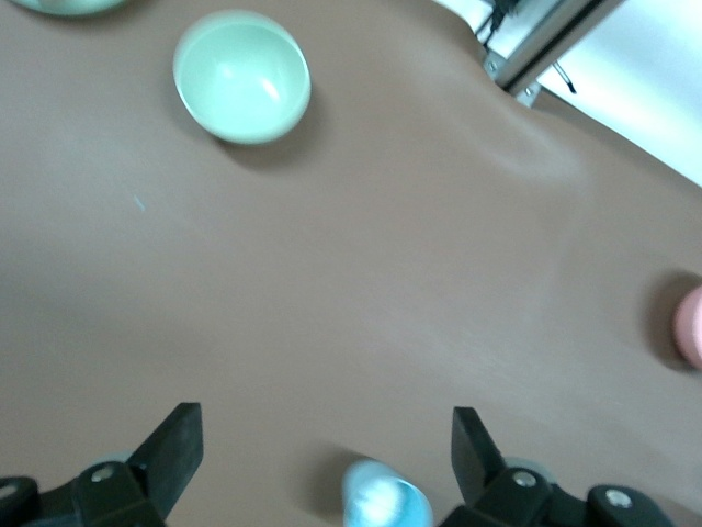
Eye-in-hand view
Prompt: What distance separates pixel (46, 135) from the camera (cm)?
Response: About 44.8 centimeters.

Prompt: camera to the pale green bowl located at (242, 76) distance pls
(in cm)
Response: 47.2 centimeters or so.

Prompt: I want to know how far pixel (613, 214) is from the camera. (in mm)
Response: Looks like 547 millimeters.

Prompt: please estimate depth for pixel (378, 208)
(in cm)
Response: Pixel (378, 208) sits about 49.7 centimeters away.

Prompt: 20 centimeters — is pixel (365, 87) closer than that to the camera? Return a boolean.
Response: false

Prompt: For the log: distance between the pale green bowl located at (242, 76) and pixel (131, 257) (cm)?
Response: It's about 23.3 centimeters.

